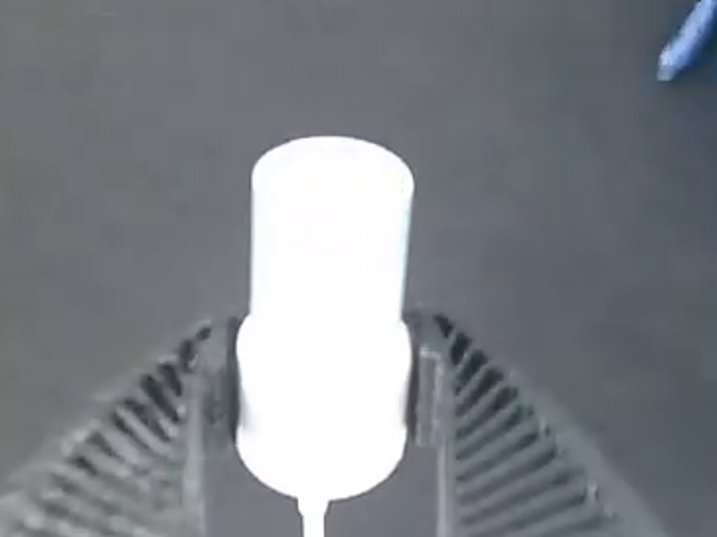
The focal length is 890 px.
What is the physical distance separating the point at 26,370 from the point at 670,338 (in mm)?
191

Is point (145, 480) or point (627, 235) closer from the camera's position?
point (145, 480)

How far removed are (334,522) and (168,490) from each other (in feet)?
0.610

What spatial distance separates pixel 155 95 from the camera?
26.1cm

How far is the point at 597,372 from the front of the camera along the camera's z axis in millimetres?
271

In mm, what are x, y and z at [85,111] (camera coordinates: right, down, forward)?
(-79, -46, 261)

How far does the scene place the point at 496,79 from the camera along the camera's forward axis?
0.262 metres

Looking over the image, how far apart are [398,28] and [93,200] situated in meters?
0.103

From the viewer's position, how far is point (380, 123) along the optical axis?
0.863ft

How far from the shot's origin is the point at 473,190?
0.871 ft

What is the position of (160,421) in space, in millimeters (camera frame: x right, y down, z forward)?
(-23, 18, 106)

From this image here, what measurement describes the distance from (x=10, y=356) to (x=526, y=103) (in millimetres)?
169

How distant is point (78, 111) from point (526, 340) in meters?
0.149

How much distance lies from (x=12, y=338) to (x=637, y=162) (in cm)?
19.1

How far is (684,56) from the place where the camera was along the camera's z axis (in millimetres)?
253

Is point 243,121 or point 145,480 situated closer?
point 145,480

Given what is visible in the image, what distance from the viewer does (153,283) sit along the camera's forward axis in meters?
0.266

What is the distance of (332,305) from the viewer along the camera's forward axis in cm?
11.6

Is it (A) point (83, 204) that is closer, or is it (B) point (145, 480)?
(B) point (145, 480)

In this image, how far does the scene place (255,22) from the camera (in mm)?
259

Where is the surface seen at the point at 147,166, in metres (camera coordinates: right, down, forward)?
(-0.062, -0.030, 0.263)
